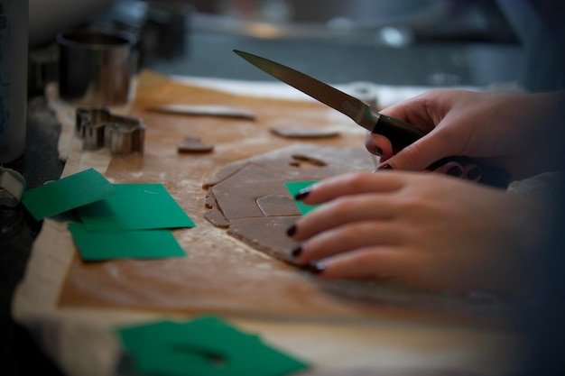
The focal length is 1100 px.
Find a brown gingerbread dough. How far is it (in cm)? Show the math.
Location: (268, 195)
Edges: (214, 224), (362, 148)
Size in the image = sqrt((362 - 214)^2 + (224 - 148)^2) = 166 px
Real size: about 12.7 cm
Distance from the camera = focal length * real size / size in the image = 1100 * 12.7 / 166 = 84.2 cm
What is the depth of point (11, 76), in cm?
83.1
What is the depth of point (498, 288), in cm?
71.9
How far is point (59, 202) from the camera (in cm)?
78.7
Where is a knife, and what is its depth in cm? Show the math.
Location: (366, 114)
Edges: (234, 50), (507, 185)
Size in the image = sqrt((507 - 234)^2 + (185 - 50)^2) = 305 px
Real size: about 23.2 cm
Distance from the camera = focal length * real size / size in the image = 1100 * 23.2 / 305 = 83.7 cm
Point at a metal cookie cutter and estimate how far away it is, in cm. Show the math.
Location: (109, 131)
Edges: (76, 122), (143, 141)
Size in the image = sqrt((143 - 76)^2 + (141 - 122)^2) = 70 px
Real size: about 5.7 cm
Distance from the camera = focal length * real size / size in the image = 1100 * 5.7 / 70 = 89.6 cm
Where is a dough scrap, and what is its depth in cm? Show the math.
Location: (304, 132)
Edges: (271, 132), (339, 133)
Size in the image = sqrt((339 - 271)^2 + (133 - 132)^2) = 68 px
Real size: about 6.1 cm
Distance from the camera = focal length * real size / size in the image = 1100 * 6.1 / 68 = 98.7 cm
